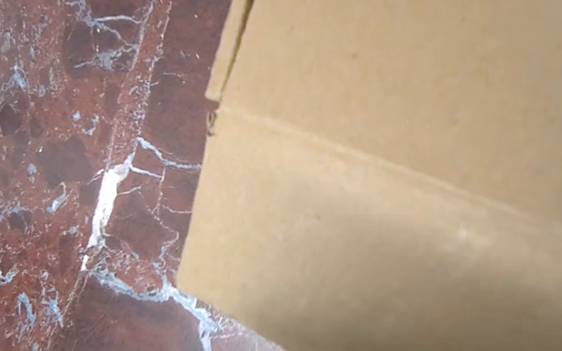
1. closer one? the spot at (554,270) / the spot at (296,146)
the spot at (554,270)
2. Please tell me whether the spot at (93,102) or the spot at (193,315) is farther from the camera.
the spot at (93,102)
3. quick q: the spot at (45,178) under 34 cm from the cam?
yes
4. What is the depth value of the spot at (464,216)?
8.9 cm
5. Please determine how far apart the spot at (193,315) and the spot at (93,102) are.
10.4 cm
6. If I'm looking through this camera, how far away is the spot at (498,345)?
8.7 cm
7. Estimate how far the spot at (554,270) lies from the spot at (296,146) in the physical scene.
5.7 cm
